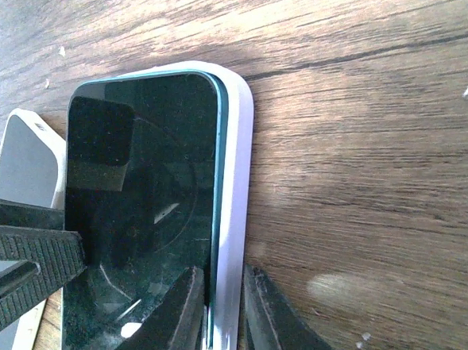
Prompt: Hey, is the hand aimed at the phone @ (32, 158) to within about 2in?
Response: no

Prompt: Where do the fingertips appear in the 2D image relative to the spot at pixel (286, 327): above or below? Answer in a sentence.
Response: In the 2D image, the fingertips are above the spot at pixel (286, 327).

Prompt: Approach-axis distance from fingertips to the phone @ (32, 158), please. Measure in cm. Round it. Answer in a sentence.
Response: The forward offset of the phone @ (32, 158) from the gripper's fingertips along the gripper's axis is 8cm.

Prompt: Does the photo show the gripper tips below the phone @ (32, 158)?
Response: Yes.

